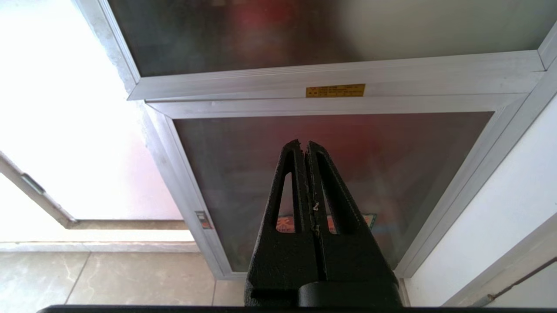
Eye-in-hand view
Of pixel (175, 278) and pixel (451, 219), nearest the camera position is pixel (451, 219).
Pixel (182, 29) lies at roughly 0.384 m from the camera.
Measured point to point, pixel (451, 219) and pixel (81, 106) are 0.997 m apart.
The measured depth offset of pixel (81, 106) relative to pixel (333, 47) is 0.353 m.
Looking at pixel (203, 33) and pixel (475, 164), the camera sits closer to pixel (203, 33).
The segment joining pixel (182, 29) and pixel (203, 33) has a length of 0.029 m.
